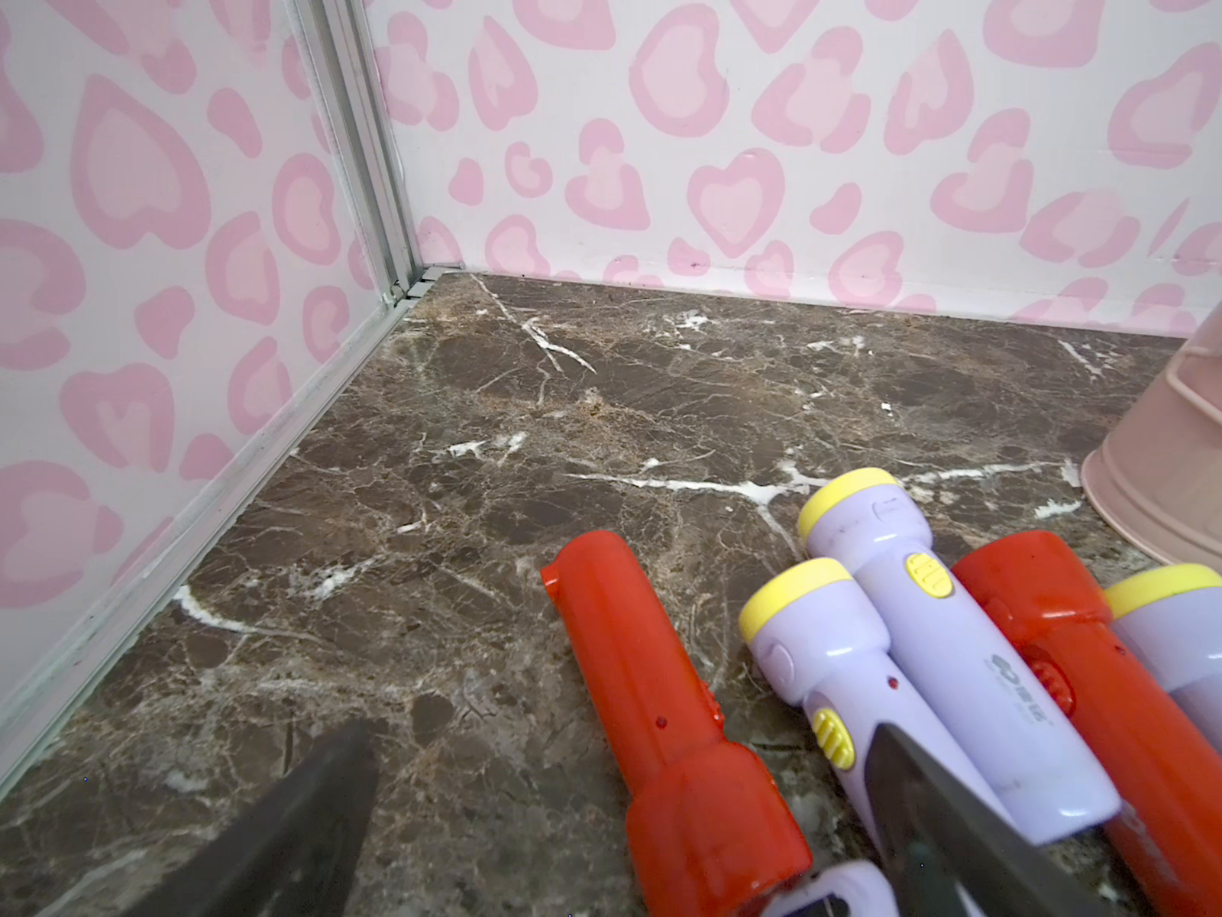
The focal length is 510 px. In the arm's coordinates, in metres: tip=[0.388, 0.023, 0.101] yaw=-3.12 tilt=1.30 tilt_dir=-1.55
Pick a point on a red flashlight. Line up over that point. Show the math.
Red flashlight: pixel (718, 845)
Spot straight below the gripper: (614, 869)
Error right in the image ≈ 0.025 m
Error up in the image ≈ -0.004 m
Image right, in the arm's axes = (cos(yaw), sin(yaw)) = (cos(-3.12), sin(-3.12)) = (-1.000, -0.022)
Image up, in the arm's axes = (-sin(yaw), cos(yaw)) = (0.022, -1.000)
Move = error right × image right + error up × image up = 0.025 × (-1.000, -0.022) + (-0.004) × (0.022, -1.000) = (-0.025, 0.003) m
Target = tip + move = (0.388, 0.023) + (-0.025, 0.003) = (0.363, 0.026) m
Distance to move = √((-0.025)² + 0.003²) = 0.025 m
Already lined up (within 0.02 m)? 0.025 ≥ 0.02, so no
